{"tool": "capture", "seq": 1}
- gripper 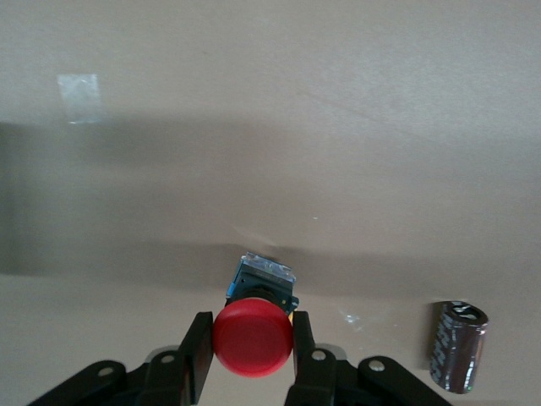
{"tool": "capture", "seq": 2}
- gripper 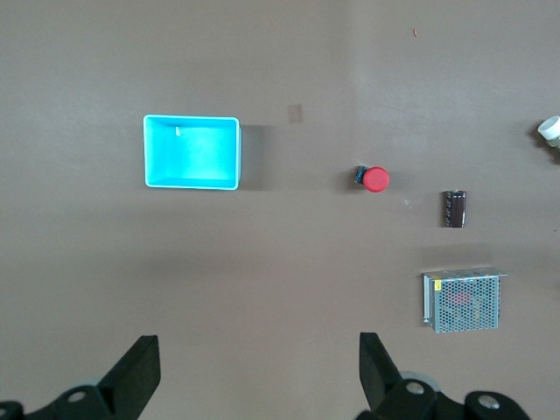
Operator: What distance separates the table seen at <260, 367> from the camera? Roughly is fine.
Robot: It's about 26 inches away.
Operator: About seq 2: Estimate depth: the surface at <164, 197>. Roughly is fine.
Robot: It's about 23 inches away.
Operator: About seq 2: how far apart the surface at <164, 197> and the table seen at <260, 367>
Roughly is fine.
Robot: The distance is about 14 inches.
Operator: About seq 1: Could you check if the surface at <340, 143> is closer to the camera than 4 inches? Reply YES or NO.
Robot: NO
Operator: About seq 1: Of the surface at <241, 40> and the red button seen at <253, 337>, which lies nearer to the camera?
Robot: The red button seen at <253, 337> is the nearer one.
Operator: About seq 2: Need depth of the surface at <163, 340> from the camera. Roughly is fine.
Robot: 25 inches or so.
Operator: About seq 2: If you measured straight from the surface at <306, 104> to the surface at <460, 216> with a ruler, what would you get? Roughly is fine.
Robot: 13 inches or so.
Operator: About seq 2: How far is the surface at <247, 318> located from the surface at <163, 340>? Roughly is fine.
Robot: It comes to 7 inches.
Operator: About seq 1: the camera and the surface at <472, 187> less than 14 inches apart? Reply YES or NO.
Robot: YES
